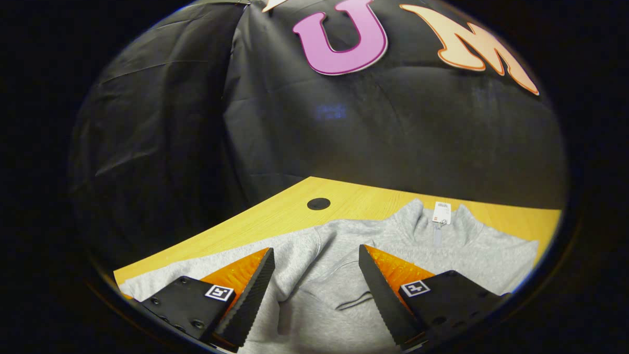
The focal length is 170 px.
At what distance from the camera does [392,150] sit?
377 millimetres

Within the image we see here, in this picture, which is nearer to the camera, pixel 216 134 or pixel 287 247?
pixel 287 247

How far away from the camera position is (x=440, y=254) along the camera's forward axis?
166 millimetres

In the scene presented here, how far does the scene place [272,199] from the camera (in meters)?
0.47

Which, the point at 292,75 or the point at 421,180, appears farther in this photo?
the point at 292,75

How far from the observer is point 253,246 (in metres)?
0.26

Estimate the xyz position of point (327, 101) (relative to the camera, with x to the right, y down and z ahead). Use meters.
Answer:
(0.036, -0.234, 0.420)

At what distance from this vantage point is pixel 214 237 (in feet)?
0.99

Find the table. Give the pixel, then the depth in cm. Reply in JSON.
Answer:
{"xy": [264, 222], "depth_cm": 35.9}

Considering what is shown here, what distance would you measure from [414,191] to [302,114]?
1.355 ft

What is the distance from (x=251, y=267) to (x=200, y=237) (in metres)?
0.30

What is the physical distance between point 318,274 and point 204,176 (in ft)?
2.46

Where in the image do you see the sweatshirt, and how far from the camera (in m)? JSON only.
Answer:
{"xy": [327, 298], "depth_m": 0.141}

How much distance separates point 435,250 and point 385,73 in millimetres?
408

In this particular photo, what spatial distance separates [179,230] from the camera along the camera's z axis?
59.2 cm

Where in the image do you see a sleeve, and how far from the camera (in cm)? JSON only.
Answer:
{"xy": [342, 284], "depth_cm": 15.4}

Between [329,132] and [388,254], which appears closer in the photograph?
[388,254]

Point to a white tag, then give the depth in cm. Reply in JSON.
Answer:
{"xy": [442, 213], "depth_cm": 26.1}

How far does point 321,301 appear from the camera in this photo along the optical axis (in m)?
0.14

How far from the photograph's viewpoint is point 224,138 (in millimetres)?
767

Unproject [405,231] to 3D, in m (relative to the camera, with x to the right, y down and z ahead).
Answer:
(0.148, 0.102, 0.235)
